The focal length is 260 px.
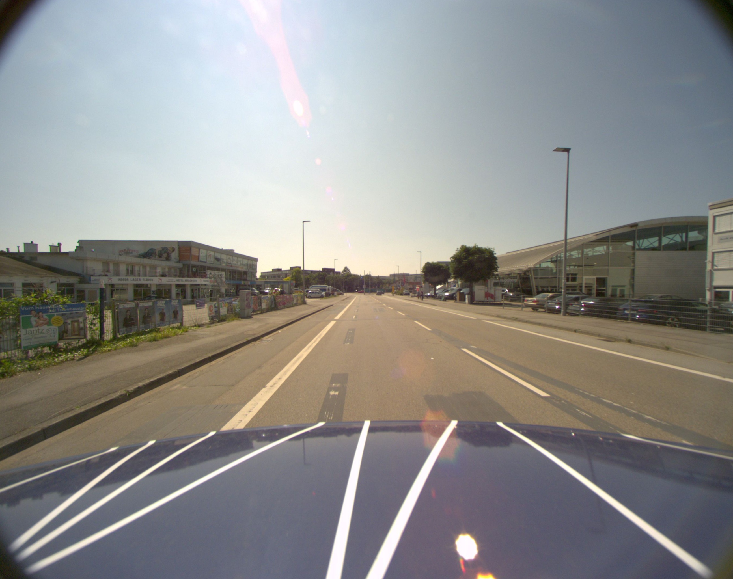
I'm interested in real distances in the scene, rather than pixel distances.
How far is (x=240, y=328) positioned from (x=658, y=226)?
44766 millimetres

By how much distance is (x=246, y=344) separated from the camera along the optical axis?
25.6 feet

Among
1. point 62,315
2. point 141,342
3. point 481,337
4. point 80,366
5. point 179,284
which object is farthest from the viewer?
point 179,284

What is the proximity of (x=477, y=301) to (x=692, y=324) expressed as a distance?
61.2 feet

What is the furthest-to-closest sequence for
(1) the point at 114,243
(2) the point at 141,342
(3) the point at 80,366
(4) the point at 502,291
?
(1) the point at 114,243
(4) the point at 502,291
(2) the point at 141,342
(3) the point at 80,366

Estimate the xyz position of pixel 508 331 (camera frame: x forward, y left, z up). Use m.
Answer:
(10.87, -5.92, -1.63)

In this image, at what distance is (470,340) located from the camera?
8.47 metres

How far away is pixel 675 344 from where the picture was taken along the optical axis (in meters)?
7.88

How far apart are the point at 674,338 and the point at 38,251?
202 feet

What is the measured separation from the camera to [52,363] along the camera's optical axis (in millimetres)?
5154

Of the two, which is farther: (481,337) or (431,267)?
(431,267)

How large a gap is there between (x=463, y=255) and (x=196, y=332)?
84.3ft

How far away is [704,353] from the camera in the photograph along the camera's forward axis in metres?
6.97

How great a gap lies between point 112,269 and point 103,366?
4096 cm

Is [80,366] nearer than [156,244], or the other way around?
[80,366]

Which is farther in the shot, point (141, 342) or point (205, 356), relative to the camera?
point (141, 342)

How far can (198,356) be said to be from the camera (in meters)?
6.33

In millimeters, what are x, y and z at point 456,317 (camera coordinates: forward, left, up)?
(15891, -5490, -1572)

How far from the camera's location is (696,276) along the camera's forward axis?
3034cm

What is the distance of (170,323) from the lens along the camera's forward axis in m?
8.85

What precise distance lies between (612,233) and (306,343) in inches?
1517

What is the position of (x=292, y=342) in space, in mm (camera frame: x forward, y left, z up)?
(8602, 2511, -1682)

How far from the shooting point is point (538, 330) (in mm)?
11349
